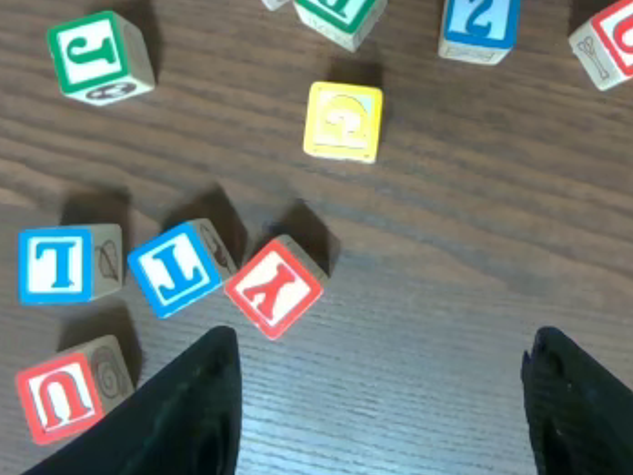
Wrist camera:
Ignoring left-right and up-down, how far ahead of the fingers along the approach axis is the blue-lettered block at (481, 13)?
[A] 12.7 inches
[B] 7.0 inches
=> B
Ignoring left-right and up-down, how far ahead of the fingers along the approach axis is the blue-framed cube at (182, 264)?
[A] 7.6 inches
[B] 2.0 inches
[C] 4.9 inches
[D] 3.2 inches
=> C
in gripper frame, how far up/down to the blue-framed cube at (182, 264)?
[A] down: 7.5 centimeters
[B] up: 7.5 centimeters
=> A
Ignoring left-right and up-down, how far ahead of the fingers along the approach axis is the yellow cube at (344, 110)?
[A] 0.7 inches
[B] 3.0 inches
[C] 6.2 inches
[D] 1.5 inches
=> C
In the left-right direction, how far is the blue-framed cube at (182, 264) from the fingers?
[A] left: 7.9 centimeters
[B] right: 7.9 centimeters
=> A
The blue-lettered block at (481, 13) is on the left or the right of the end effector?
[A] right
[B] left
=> A
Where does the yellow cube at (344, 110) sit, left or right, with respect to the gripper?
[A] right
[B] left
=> B
